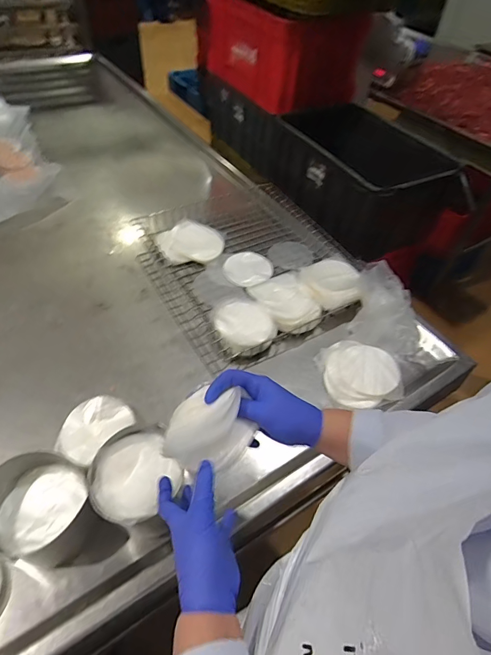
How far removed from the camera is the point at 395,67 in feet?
5.70

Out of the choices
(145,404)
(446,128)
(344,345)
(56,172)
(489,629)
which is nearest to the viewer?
(489,629)

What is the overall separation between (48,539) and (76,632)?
125mm

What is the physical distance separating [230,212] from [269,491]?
2.608 feet

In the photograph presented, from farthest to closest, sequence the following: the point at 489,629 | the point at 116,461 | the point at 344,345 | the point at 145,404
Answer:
the point at 344,345 → the point at 145,404 → the point at 116,461 → the point at 489,629

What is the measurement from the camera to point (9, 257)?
1004 mm

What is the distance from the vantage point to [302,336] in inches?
35.26

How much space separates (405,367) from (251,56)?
1.21 metres

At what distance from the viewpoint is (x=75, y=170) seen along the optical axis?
4.122 feet

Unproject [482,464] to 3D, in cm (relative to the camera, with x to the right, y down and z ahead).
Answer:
(13.6, 7.9, 22.6)

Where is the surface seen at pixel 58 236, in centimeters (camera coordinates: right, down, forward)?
(-50.1, -24.3, 105.7)

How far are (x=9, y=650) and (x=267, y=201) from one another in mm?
1138

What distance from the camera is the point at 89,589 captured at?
0.56m

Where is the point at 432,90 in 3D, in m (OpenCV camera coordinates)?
(0.819, -1.038, 1.726)

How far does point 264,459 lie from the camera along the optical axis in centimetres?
68.8

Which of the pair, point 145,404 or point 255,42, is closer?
point 145,404

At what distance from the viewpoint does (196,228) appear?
1.06 meters

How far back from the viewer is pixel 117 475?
0.58m

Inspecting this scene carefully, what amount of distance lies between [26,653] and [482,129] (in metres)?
2.11

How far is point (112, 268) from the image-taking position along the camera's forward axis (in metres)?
0.98

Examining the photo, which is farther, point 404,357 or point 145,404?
point 404,357

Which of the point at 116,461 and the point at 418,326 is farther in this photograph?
the point at 418,326

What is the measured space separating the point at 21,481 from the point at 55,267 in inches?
23.05
